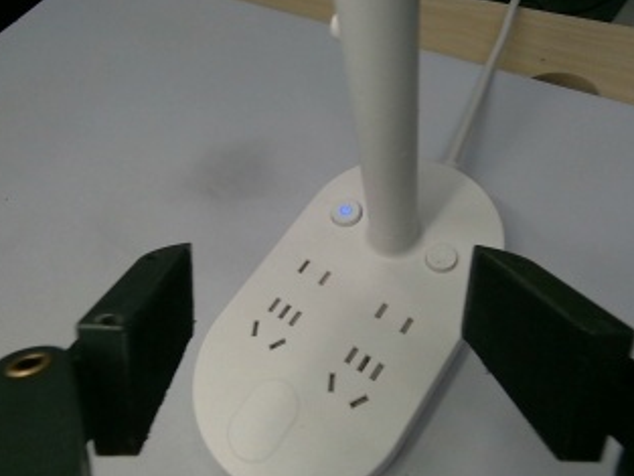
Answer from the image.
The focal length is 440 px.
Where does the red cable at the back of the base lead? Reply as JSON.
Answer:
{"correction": "the cable is white, not red", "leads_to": "toward the back edge of the table"}
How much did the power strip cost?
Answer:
Can't tell from the photo
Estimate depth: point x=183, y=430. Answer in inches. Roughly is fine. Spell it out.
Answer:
Eight inches
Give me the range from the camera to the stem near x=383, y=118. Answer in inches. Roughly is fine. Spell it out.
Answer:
Five inches
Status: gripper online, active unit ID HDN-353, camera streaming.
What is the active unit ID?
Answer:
The active unit ID is HDN-353.
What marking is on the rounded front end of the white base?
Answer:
A faint oval outline
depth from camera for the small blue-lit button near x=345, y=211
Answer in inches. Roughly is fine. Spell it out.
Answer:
Nine inches
